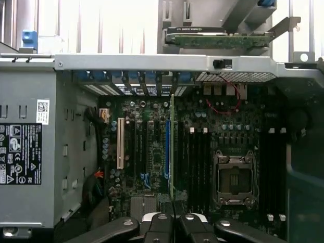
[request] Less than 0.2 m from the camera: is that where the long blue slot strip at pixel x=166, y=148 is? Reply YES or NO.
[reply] NO
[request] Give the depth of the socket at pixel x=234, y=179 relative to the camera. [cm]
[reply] 35.3 cm
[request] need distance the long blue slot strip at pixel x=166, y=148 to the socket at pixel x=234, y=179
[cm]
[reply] 13.0 cm
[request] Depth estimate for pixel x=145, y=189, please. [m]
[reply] 0.353 m
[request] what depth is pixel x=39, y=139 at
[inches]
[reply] 8.3 in
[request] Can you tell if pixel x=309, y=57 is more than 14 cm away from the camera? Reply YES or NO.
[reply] YES
